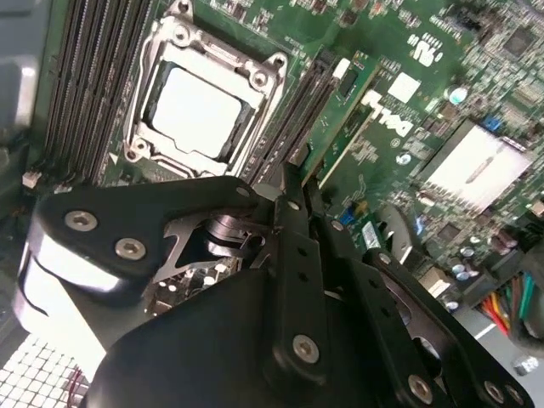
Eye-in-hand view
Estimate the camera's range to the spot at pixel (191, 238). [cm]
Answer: Around 11.0 cm.
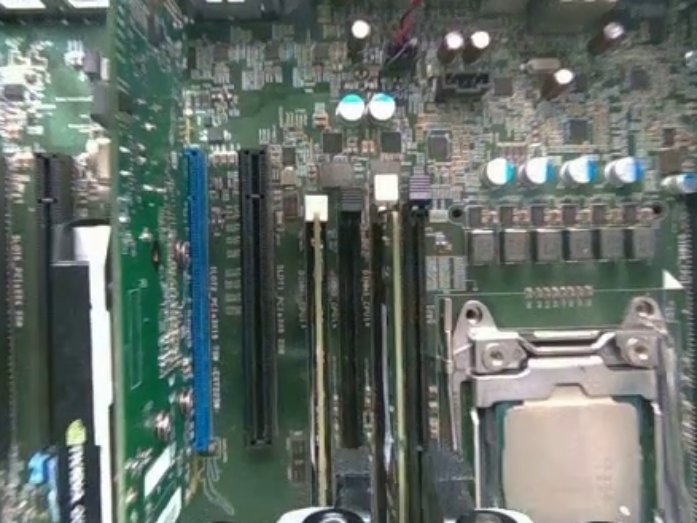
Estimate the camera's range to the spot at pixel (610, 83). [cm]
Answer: Around 20.1 cm.
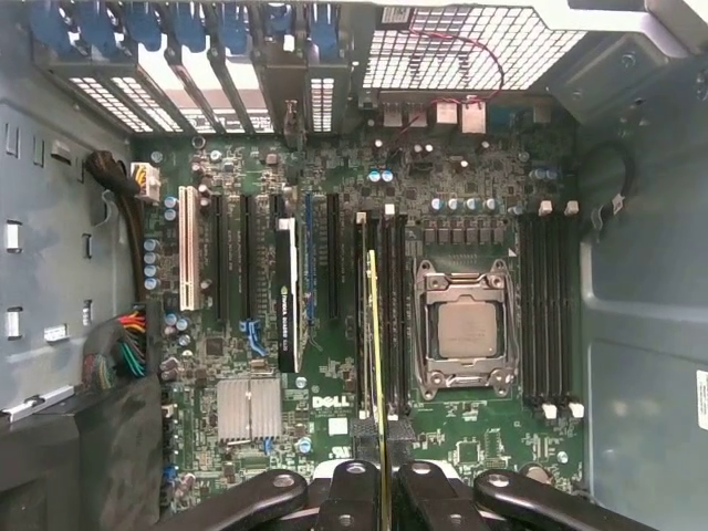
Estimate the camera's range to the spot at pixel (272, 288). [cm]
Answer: Around 31.5 cm.
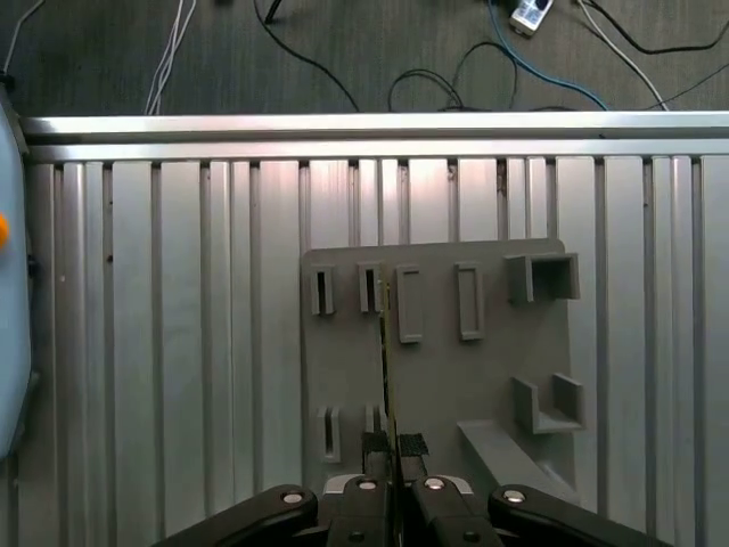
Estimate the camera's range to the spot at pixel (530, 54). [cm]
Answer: Around 119.5 cm.
